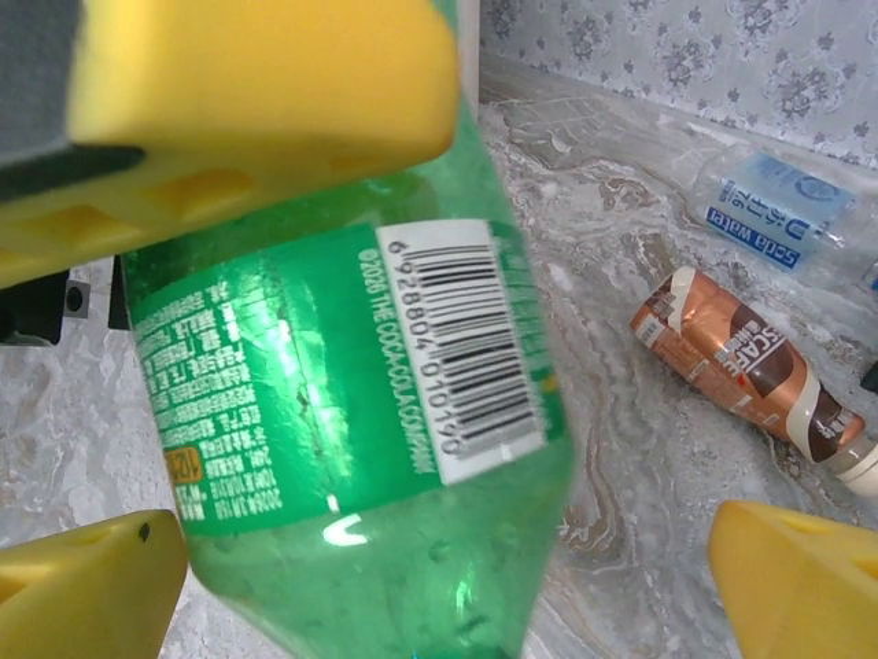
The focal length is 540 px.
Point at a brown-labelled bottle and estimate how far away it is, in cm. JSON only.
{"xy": [748, 372], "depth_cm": 31.0}
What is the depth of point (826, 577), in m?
0.066
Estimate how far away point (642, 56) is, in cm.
57.1
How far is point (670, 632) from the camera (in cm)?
28.0
